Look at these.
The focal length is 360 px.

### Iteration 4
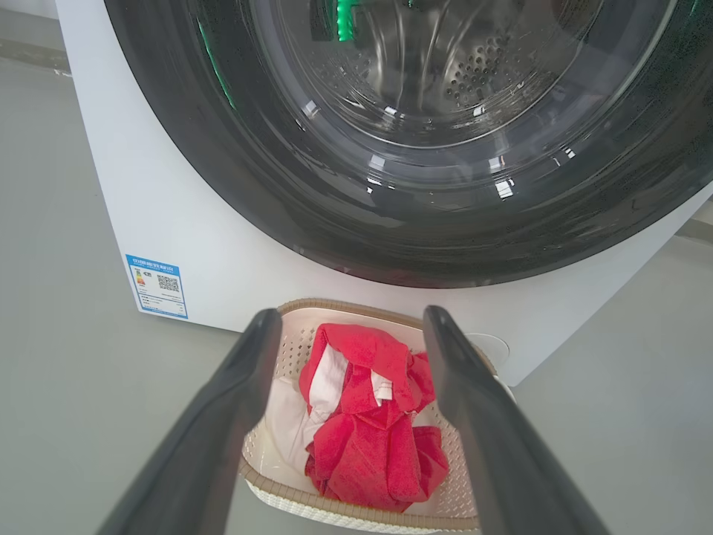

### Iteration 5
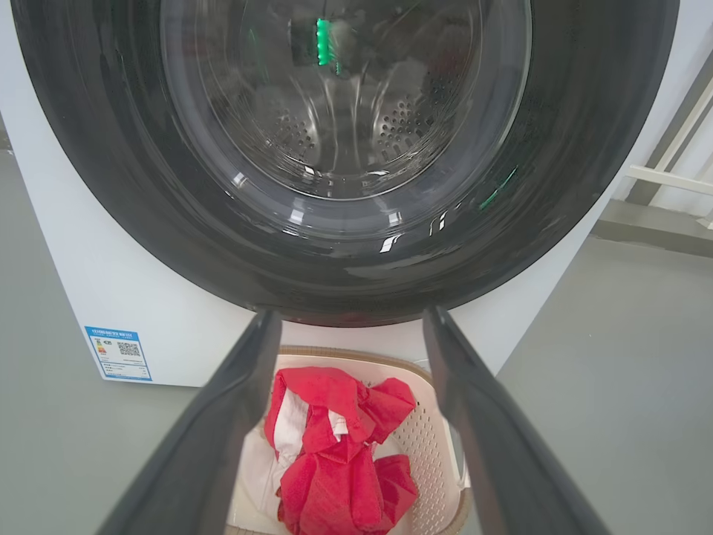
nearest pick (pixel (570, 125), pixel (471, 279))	Pixel (570, 125)
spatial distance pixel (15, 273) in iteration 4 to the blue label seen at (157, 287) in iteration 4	8.7 inches
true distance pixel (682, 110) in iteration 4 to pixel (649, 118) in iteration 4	0.9 inches
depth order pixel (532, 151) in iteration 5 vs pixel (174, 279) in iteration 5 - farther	Pixel (174, 279) in iteration 5
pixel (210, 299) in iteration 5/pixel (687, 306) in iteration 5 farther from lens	Pixel (687, 306) in iteration 5
